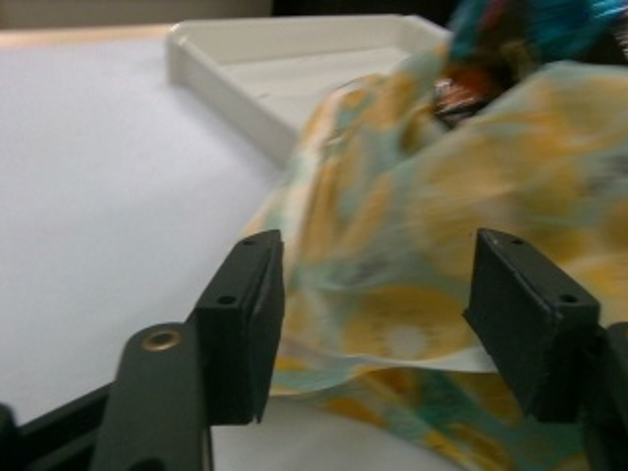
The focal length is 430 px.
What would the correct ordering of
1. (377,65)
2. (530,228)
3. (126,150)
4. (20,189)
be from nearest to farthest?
(530,228) < (20,189) < (126,150) < (377,65)

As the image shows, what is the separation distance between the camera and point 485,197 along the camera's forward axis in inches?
4.87

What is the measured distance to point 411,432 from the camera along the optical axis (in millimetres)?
163

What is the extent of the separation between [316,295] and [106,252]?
112 mm

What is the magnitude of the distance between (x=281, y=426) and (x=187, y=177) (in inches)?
6.23

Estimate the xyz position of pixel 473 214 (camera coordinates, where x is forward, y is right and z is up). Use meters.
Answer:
(0.125, 0.048, 0.006)

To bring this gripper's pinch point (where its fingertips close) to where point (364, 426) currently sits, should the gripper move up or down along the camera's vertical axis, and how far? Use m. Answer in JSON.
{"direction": "down", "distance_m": 0.069}

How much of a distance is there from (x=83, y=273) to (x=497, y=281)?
182mm

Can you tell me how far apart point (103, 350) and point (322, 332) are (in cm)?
9.0

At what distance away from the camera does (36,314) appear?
180 millimetres

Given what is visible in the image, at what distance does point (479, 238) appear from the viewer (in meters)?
0.09

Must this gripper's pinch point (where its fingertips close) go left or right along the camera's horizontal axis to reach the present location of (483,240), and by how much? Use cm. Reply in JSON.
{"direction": "right", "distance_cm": 2.1}

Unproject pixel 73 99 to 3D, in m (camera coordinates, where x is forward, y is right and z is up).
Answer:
(0.302, -0.165, 0.094)

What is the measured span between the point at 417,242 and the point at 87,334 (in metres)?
0.14

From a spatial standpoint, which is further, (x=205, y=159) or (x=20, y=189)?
(x=205, y=159)

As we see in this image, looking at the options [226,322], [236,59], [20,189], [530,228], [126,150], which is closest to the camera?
[226,322]

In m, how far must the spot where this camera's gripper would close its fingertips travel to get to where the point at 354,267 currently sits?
0.04

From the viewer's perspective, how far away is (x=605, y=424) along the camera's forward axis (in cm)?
6.3

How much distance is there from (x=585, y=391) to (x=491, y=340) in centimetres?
2.2

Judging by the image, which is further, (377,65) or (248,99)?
(377,65)

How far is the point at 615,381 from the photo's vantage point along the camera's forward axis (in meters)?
0.06

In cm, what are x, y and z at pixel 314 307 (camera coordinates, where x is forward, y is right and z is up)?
(16.0, 0.1, -2.7)

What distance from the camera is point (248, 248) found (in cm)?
9.3

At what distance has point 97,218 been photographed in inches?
8.83

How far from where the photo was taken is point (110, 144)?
0.27 meters

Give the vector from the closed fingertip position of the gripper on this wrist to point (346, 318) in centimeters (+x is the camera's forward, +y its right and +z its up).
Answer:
(4.2, -0.4, -2.3)
